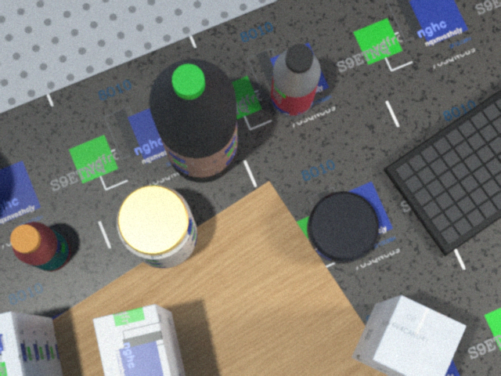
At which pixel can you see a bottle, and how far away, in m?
(40, 247), 1.056 m

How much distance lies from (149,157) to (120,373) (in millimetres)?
339

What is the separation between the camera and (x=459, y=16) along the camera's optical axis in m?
1.24

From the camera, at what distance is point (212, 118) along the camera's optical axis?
3.112ft

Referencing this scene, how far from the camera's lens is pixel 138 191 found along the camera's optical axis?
1.04 meters

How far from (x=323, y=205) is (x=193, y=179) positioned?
162mm

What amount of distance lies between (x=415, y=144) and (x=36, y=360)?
52.6 cm

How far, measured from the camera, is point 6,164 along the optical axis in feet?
3.94

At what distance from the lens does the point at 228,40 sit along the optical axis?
1228 millimetres

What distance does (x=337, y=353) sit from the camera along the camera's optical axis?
3.816ft

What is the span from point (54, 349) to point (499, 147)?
59.1 centimetres

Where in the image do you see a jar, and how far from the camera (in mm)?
(157,226), 1038 mm

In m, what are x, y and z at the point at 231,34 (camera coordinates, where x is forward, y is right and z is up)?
(1.229, -0.024, 0.195)

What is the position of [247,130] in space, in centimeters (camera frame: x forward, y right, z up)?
(120.9, -0.3, 7.2)

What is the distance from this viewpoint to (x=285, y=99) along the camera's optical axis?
3.713 feet

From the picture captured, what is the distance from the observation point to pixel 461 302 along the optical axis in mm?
1175

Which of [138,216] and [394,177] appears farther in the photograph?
[394,177]

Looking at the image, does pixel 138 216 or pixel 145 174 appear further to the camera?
pixel 145 174

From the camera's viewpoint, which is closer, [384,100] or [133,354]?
[133,354]
